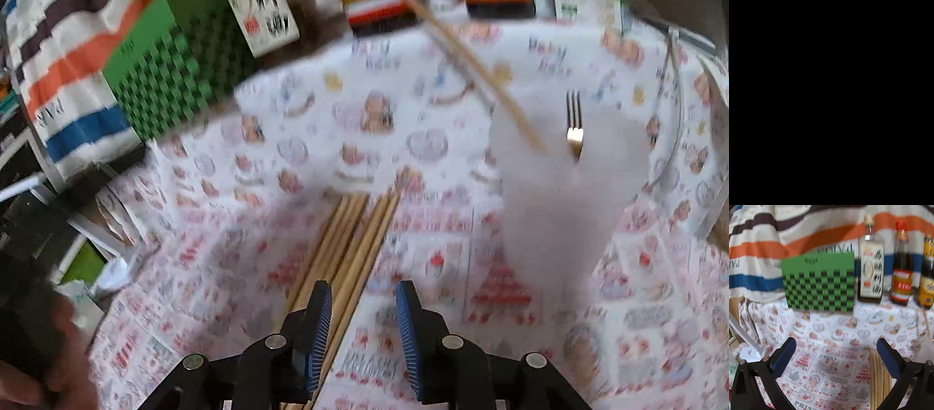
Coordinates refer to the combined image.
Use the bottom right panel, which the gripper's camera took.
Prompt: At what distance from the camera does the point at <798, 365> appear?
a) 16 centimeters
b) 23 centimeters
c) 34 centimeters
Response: b) 23 centimeters

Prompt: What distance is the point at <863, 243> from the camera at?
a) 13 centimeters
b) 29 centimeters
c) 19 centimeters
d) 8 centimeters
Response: c) 19 centimeters

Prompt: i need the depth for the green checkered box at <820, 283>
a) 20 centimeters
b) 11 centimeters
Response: a) 20 centimeters

